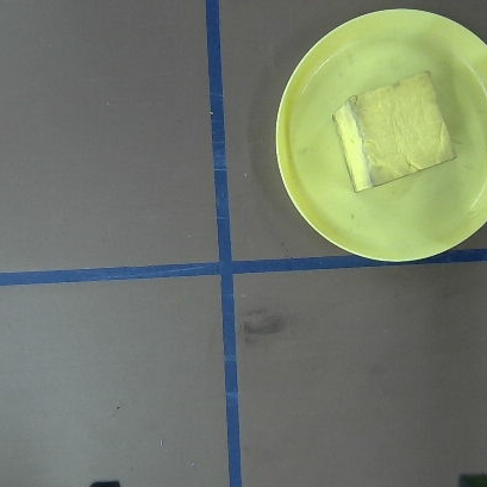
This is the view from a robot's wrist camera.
Looking at the yellow block, how wide is it in centimeters? Leave out the unit.
7.6

Which has the lower depth value, the yellow block or the yellow plate?
yellow block

